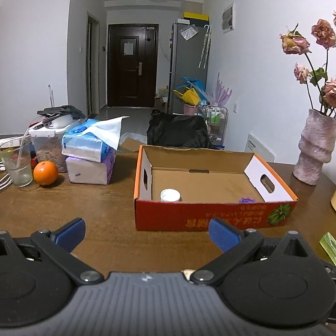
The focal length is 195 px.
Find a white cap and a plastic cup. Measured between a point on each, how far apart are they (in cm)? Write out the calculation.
White cap: pixel (170, 195), depth ~ 40.0 cm
Plastic cup: pixel (16, 164), depth ~ 39.9 cm
Gap in the image plane ~ 37.5 cm
Depth gap = 40.0 - 39.9 = 0.1 cm
Total distance = sqrt(gap in the image plane**2 + depth gap**2) = sqrt(37.5**2 + 0.1**2) = 37.5 cm
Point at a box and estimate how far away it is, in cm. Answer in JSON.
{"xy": [213, 190], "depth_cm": 45.2}
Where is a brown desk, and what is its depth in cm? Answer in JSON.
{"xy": [96, 206], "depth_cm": 38.5}
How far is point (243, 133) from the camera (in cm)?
153.9
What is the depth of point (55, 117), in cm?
43.2
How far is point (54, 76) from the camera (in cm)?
220.6
